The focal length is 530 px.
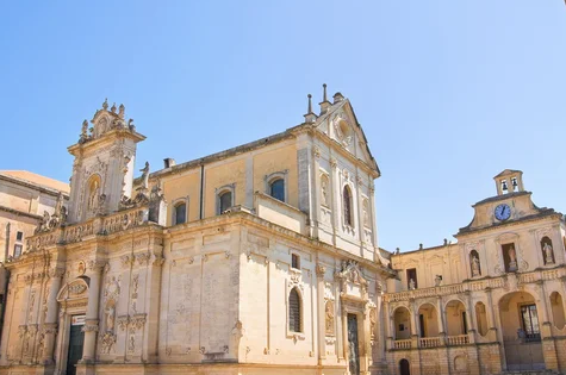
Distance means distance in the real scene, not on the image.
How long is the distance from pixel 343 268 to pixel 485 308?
39.9 feet

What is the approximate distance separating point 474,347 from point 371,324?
7.31 metres

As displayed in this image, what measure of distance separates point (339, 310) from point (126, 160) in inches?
522

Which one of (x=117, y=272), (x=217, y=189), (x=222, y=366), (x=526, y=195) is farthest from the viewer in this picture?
(x=526, y=195)

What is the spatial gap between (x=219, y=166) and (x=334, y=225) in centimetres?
737

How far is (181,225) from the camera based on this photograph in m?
22.9

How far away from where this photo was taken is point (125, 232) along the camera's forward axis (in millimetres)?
24088

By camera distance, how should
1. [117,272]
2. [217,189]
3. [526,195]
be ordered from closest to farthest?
[117,272] → [217,189] → [526,195]

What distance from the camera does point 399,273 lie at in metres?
42.8

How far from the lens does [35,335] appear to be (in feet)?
87.0

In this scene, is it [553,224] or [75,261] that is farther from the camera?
[553,224]

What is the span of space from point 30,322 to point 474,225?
28.8 meters

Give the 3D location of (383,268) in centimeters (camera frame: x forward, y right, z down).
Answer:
(3181, 596, 482)

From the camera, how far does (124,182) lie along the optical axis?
88.2ft

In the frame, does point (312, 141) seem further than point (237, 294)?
Yes

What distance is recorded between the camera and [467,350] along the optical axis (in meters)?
32.3

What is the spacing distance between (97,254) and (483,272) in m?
25.1

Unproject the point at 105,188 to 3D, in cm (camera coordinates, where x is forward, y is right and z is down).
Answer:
(2717, -905, 6)

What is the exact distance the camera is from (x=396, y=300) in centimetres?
3657

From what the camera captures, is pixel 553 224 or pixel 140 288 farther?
pixel 553 224

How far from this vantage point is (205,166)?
31.0 m

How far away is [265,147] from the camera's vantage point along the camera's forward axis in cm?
2881

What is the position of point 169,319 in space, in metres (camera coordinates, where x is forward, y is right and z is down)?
(22.40, -4.75, 5.55)
